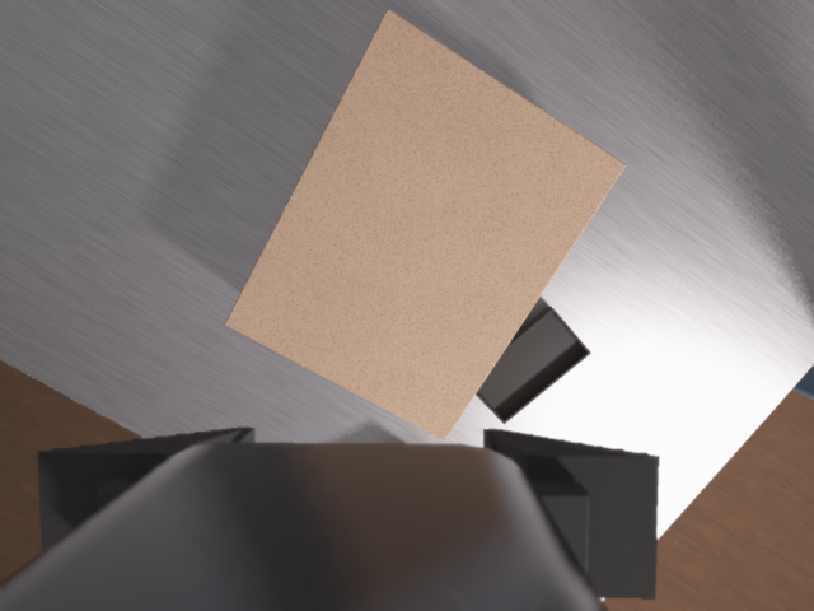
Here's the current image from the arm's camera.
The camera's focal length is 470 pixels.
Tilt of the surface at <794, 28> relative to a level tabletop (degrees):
0
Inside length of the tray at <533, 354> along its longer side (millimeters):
99
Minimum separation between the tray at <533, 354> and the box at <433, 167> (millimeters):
9
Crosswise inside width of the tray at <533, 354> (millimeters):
52
